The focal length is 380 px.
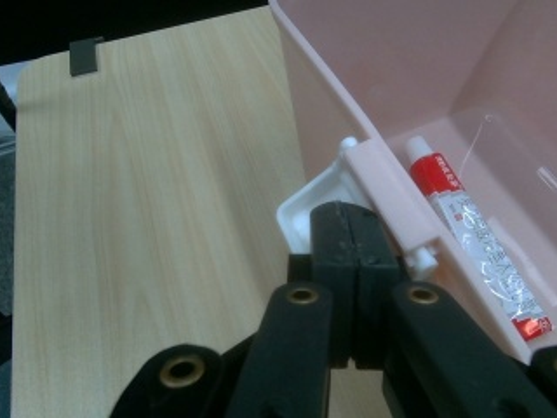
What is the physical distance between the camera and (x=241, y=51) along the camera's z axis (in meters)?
0.315

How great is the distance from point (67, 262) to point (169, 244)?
59mm

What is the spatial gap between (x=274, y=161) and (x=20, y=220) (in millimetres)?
162

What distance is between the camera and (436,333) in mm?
59

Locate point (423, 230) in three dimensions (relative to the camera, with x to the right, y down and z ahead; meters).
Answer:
(0.032, 0.005, 0.081)

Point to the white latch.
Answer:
(315, 204)

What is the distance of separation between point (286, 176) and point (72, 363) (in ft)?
0.511

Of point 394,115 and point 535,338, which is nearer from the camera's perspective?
point 535,338

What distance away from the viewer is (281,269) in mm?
215

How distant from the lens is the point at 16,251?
0.234 m

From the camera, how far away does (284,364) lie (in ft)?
0.178

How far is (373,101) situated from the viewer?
0.229 metres

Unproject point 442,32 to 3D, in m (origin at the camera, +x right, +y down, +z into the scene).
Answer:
(0.094, -0.101, 0.209)

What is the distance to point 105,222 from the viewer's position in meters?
0.240

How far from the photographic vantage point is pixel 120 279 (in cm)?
21.9

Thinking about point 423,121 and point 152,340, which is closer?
point 152,340

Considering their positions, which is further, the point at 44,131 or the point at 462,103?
the point at 44,131

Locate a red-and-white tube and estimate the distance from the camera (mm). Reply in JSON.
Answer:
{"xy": [476, 239], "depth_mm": 194}

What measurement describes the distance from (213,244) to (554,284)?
19.3 centimetres
